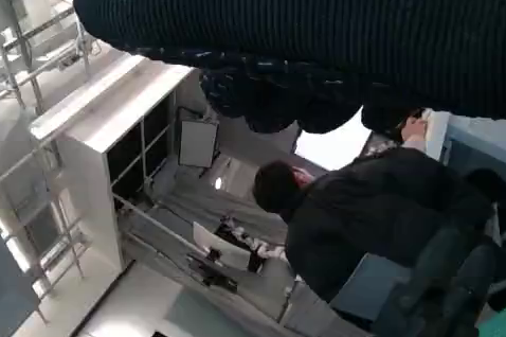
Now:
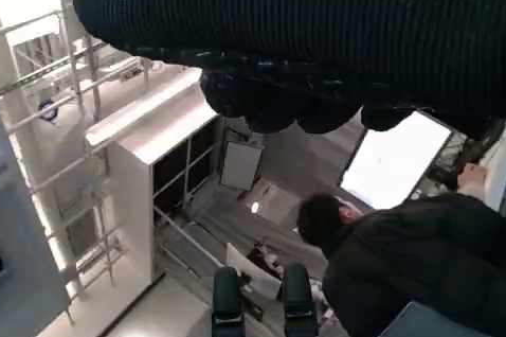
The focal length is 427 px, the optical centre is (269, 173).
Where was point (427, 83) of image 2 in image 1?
on the gripper
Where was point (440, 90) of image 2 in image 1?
on the gripper
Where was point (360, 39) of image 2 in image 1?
on the gripper
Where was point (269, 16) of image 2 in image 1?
on the gripper
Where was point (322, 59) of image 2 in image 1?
on the gripper
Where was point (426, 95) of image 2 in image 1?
on the gripper
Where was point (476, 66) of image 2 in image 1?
on the gripper
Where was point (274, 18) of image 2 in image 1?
on the gripper
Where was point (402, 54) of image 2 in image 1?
on the gripper
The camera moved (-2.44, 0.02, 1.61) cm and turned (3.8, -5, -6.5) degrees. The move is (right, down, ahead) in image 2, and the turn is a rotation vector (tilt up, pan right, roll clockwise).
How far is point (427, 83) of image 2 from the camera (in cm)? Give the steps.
Match in image 1: it moves with the camera, so can't triangulate
Depth ~ 6.0 cm
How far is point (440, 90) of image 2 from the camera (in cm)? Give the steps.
Match in image 1: it moves with the camera, so can't triangulate
Depth ~ 6.0 cm
